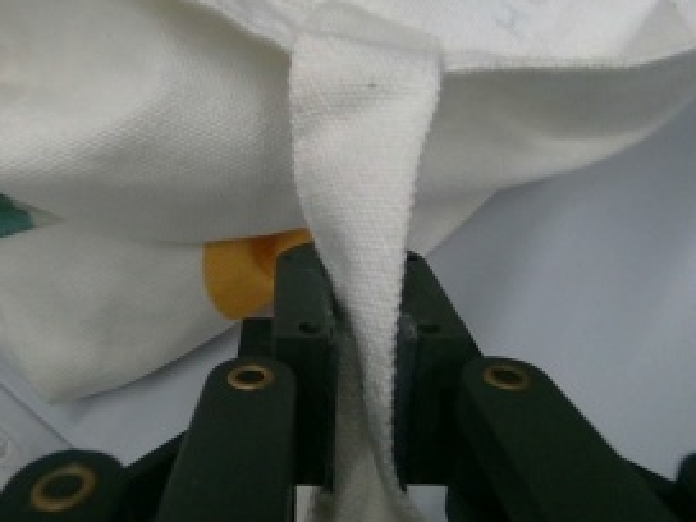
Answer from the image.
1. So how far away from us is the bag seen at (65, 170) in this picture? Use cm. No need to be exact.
8 cm.
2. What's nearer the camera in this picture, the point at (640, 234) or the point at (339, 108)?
The point at (339, 108).
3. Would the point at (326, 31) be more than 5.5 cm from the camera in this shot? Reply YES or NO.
YES.
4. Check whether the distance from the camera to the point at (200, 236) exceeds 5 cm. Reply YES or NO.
YES.
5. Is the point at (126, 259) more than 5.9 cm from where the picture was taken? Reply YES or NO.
YES.
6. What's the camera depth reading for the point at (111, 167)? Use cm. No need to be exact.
8 cm.
